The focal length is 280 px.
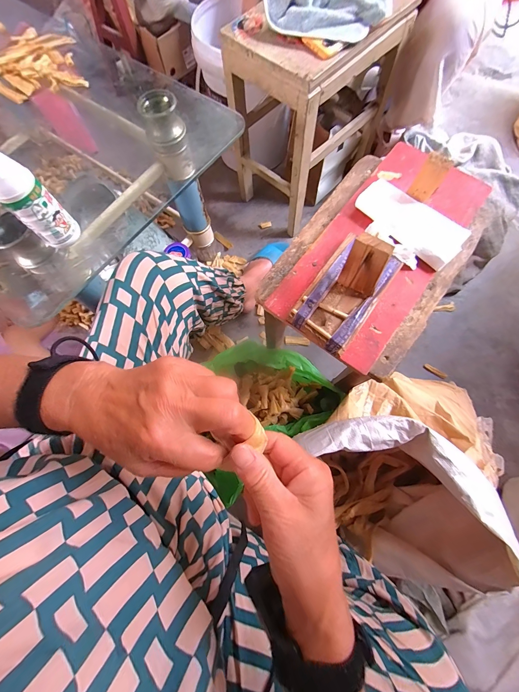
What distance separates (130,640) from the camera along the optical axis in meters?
0.211

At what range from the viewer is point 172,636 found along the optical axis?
0.234m

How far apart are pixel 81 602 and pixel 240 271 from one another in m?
0.816

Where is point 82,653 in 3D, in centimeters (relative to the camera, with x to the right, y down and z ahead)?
(-11.4, 19.8, 17.8)

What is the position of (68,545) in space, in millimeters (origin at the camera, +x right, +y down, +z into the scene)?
(-151, 157, 218)

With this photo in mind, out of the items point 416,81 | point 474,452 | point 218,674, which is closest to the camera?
point 218,674

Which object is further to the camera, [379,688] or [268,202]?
[268,202]

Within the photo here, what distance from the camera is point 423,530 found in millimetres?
464

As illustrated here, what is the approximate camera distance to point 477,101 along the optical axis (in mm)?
1053

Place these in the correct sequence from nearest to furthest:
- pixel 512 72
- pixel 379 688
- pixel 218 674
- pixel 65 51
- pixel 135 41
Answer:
pixel 218 674
pixel 379 688
pixel 65 51
pixel 135 41
pixel 512 72

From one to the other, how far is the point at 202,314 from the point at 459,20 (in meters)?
0.792

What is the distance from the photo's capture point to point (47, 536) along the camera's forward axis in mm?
208

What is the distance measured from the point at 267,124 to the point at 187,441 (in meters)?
0.968

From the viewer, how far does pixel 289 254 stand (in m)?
0.425

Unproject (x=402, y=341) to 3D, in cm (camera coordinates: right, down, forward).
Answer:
(19.7, -0.7, 38.1)

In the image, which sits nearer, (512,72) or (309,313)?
(309,313)

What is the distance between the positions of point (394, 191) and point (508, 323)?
2.263 ft

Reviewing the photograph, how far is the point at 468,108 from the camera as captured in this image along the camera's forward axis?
1036 mm

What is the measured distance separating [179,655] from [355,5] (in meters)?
0.957

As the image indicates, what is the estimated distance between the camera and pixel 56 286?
1.293 ft

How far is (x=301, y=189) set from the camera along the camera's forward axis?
73.9cm

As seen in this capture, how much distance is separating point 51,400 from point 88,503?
10.1cm
